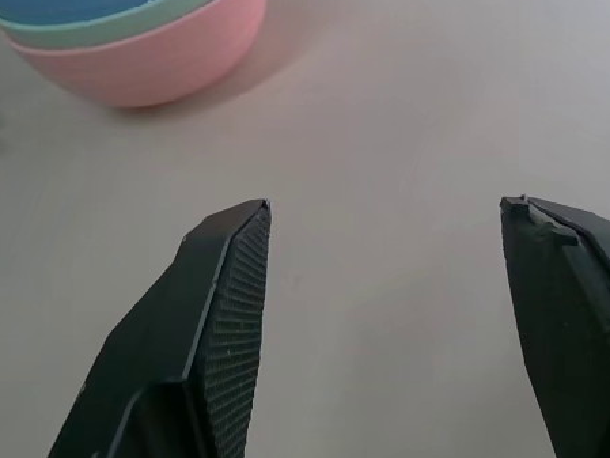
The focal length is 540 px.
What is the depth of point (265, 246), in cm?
9.5
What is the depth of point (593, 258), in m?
0.070
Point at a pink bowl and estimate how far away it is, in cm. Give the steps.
Location: (169, 63)
Edges: (56, 82), (265, 1)
Size in pixels = √((265 - 56)² + (82 - 1)²) = 224 px
Real size ≈ 10.6 cm
Depth = focal length · real size / size in pixels = 540 · 10.6 / 224 = 25.6 cm
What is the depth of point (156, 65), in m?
0.239
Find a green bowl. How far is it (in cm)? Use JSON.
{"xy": [125, 23], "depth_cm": 22.2}
